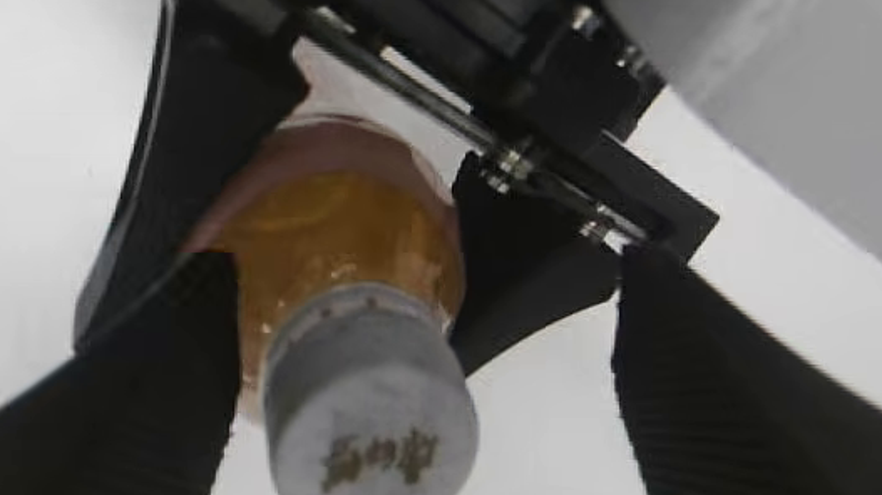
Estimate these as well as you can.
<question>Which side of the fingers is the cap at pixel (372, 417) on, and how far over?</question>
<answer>Left by 8 millimeters</answer>
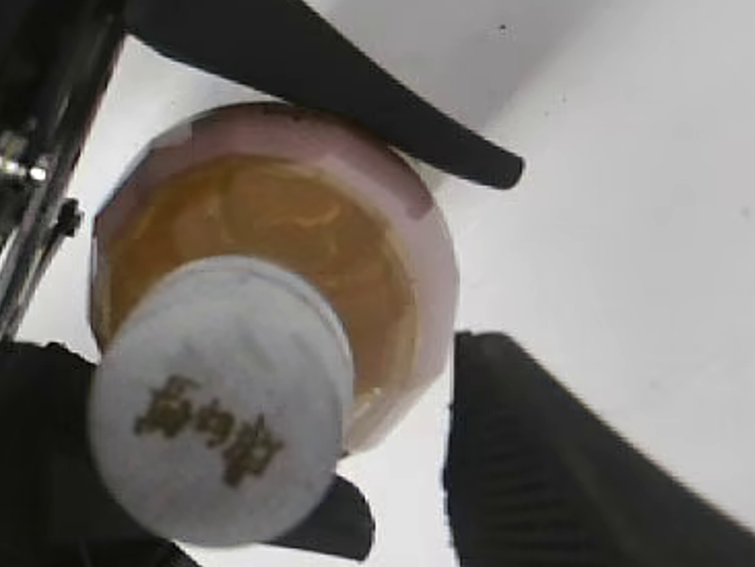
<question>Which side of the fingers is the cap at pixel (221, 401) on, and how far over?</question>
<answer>Left by 3 millimeters</answer>
